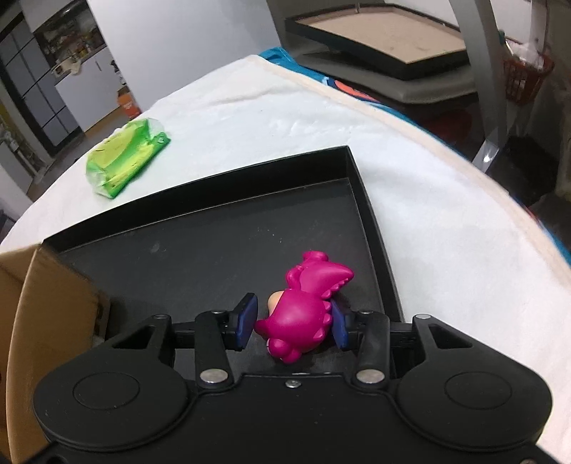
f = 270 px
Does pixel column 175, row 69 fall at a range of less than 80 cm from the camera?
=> nope
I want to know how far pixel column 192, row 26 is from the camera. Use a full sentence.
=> The distance from the camera to pixel column 192, row 26 is 99.5 cm.
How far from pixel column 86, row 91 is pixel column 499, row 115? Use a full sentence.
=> The vector from pixel column 499, row 115 to pixel column 86, row 91 has a length of 284.2 cm.
